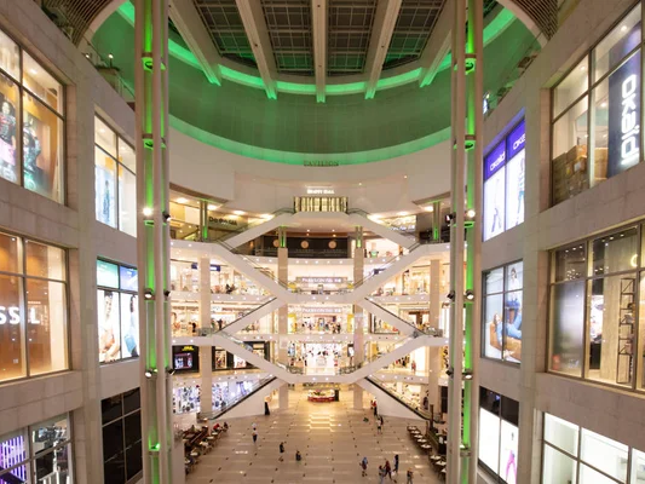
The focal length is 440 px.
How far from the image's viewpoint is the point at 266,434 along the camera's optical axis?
83.8 ft

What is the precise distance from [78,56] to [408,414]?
2685cm

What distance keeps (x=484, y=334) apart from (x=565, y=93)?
7869 mm

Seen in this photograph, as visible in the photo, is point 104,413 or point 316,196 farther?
point 316,196

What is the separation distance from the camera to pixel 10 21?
8805 millimetres

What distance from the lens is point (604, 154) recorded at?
30.3 feet

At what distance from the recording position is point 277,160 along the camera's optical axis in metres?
33.1

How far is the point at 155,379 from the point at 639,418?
938cm

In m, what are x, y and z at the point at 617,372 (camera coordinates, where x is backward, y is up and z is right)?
(-8.56, -2.51, 5.70)

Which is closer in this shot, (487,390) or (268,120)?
(487,390)

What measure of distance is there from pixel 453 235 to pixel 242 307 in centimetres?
3042

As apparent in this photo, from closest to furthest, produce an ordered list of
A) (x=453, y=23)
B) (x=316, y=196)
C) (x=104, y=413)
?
(x=453, y=23), (x=104, y=413), (x=316, y=196)

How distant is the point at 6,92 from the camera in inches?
369

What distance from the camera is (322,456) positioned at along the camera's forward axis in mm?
21720

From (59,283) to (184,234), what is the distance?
748 inches

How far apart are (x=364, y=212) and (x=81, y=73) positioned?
22.8 m

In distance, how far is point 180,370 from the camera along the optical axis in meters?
34.3

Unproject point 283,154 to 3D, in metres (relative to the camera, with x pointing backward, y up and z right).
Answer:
(-33.13, 6.55, -2.89)

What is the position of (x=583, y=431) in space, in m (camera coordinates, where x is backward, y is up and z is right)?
(-9.38, -4.00, 5.53)

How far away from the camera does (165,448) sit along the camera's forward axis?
983cm

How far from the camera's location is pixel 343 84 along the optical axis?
31981mm

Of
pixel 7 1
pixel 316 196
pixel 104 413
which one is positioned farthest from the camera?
pixel 316 196

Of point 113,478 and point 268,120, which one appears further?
point 268,120
